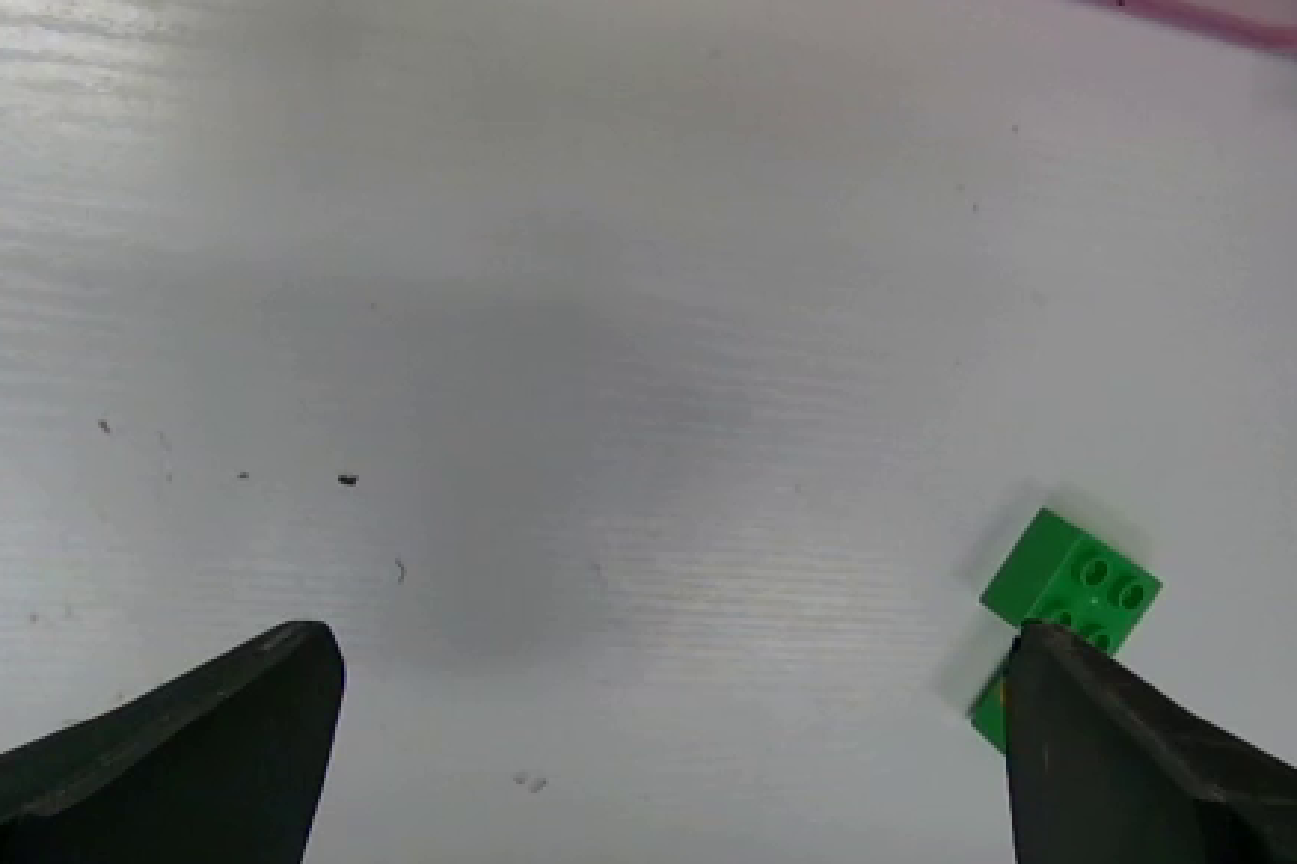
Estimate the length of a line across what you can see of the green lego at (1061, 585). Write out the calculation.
Physical size: about 4.1 cm
Opposite edges: (1011, 552), (1130, 631)
Size in the image = sqrt((1130 - 1011)^2 + (631 - 552)^2) = 143 px
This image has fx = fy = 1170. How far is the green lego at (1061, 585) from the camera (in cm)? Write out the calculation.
Distance from the camera = focal length * physical size / size in the image = 1170 * 4.1 / 143 = 33.5 cm
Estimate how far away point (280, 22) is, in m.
0.220
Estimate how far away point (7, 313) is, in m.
0.222
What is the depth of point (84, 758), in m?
0.099
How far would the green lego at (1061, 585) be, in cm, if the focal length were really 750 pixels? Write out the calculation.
Distance from the camera = focal length * physical size / size in the image = 750 * 4.1 / 143 = 21.5 cm
